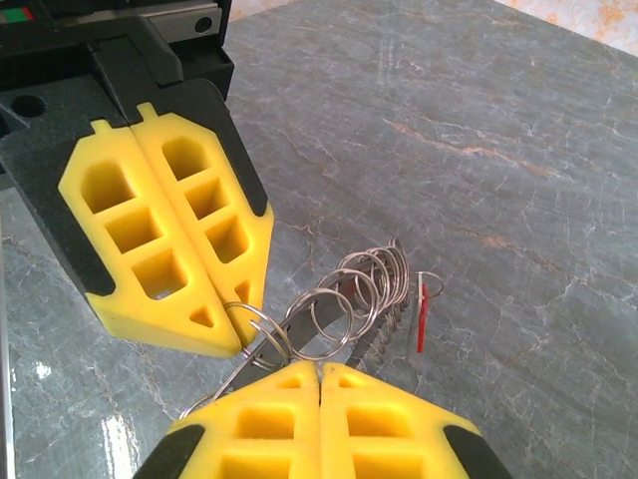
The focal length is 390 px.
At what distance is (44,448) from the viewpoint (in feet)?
0.788

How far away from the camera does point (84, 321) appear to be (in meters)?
0.294

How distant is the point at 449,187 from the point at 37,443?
35.8 cm

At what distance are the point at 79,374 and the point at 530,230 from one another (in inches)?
14.02

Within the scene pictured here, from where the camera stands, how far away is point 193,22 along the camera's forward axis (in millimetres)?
123

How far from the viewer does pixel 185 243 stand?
0.322 ft

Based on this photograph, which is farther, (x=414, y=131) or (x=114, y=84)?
(x=414, y=131)

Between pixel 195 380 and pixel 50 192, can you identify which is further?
pixel 195 380

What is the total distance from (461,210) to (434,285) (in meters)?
0.082

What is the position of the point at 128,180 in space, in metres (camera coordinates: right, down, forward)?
(-0.047, -0.013, 0.093)

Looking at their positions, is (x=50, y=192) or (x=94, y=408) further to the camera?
(x=94, y=408)

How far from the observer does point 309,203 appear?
0.353m

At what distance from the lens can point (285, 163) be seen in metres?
0.390

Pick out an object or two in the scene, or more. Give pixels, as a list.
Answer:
- flat grey band (351, 286)
- ring (371, 282)

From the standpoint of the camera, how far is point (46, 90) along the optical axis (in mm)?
91

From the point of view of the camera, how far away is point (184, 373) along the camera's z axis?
10.35 inches

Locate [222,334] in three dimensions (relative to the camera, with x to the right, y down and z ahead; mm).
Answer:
(-26, 25, 99)

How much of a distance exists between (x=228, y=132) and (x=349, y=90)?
1.276ft
